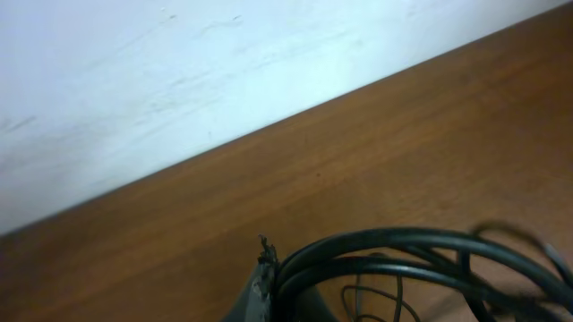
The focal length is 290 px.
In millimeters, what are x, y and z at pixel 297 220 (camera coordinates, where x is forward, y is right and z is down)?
(410, 15, 83)

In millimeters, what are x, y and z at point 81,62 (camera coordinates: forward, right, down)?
(306, -218, -106)

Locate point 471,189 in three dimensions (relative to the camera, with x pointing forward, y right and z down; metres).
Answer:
(0.403, 0.257, 0.039)

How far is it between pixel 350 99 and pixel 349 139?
0.087 meters

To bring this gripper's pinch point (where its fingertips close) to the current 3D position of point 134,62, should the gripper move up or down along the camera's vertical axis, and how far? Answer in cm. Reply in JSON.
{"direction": "up", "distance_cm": 14.7}

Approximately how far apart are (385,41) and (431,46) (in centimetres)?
11.5

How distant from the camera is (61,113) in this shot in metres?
0.340

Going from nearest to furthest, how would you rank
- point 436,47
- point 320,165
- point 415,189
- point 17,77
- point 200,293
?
point 17,77 → point 200,293 → point 415,189 → point 320,165 → point 436,47

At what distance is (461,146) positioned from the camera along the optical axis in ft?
1.440

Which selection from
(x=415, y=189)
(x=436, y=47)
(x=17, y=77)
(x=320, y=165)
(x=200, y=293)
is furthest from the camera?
(x=436, y=47)

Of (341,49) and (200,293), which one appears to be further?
(341,49)

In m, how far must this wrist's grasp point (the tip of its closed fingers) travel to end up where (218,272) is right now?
0.324

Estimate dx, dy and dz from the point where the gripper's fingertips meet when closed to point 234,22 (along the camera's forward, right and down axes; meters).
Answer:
(0.243, -0.061, -0.196)

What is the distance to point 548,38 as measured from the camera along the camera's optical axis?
0.532 meters

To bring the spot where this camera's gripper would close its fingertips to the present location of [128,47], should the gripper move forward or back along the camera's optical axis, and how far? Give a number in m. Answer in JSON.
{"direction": "forward", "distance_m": 0.218}

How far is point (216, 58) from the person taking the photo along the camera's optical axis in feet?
1.202

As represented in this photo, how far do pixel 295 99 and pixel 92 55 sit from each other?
28.2 centimetres

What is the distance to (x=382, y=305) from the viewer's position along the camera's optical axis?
1.124 ft

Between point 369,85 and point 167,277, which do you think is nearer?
point 167,277

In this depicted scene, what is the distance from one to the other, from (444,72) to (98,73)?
21.13 inches

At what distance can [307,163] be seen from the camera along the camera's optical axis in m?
0.456

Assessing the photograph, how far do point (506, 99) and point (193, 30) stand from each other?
1.611 feet

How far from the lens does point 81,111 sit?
1.146ft

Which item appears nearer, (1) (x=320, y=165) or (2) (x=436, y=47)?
(1) (x=320, y=165)

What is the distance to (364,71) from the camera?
1.628 feet

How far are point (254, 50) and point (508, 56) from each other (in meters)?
0.469

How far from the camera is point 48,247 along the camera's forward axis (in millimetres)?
434
